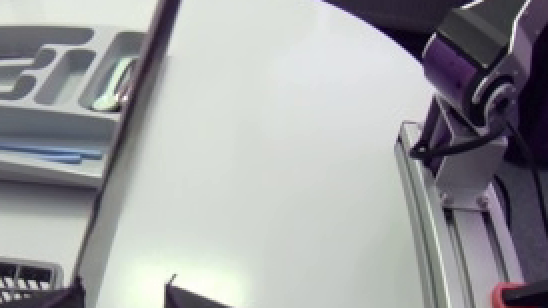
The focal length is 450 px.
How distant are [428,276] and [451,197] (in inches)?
2.87

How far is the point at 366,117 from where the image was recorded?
52.9 centimetres

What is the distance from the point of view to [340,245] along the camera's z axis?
15.12 inches

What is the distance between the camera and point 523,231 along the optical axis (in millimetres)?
1402

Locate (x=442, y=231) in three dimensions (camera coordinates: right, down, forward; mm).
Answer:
(143, 60, 354)

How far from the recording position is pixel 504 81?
0.321 metres

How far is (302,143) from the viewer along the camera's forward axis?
0.482 meters

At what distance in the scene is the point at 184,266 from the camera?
349 mm

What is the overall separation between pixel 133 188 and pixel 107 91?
16.3 cm

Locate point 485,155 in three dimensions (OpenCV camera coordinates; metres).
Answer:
(0.186, -0.001, 0.366)

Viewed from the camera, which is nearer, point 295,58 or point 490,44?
point 490,44

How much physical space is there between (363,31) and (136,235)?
511mm

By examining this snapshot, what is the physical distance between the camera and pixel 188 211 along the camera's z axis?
0.393m

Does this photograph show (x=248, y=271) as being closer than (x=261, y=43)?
Yes

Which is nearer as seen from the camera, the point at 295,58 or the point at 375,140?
the point at 375,140

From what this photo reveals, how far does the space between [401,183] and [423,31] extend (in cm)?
211.4

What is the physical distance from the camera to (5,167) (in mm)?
357
